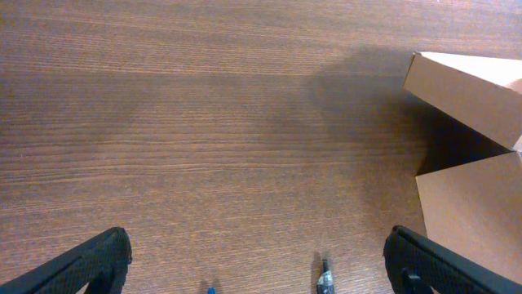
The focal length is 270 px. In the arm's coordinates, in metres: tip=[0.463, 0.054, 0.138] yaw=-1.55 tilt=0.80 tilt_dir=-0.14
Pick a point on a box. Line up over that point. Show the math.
Box: at (470, 85)
Where the gripper would land: (233, 239)
Gap right in the image ≈ 0.182 m
Gap up in the image ≈ 0.119 m
Image right, in the arm's axes = (cos(yaw), sin(yaw)) = (cos(-1.55), sin(-1.55)) = (0.021, -1.000)
Image up, in the arm's axes = (-sin(yaw), cos(yaw)) = (1.000, 0.021)
Move = gap right * image right + gap up * image up = 0.182 * (0.021, -1.000) + 0.119 * (1.000, 0.021) = (0.123, -0.180) m
Target = tip + move = (0.463, 0.054) + (0.123, -0.180) = (0.586, -0.126) m
Distance to move = sqrt(0.123^2 + (-0.180)^2) = 0.218 m
Lined up to begin with (within 0.02 m)? 0.218 >= 0.02, so no
